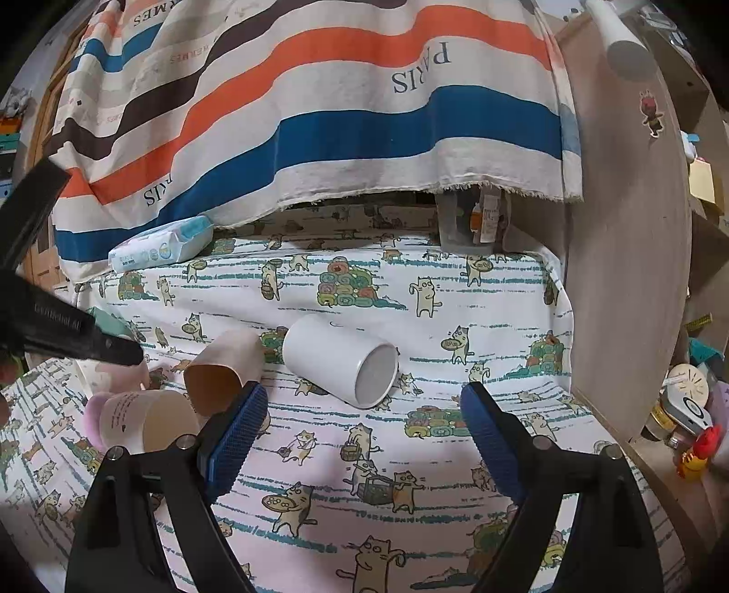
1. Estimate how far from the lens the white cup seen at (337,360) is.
About 27.4 cm
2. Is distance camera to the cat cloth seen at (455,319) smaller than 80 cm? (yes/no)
Yes
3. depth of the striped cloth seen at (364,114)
About 28.4 cm
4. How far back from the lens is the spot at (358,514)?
About 15.8 cm
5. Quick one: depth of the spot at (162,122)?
About 34.0 cm
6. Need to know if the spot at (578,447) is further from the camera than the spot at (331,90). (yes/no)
No
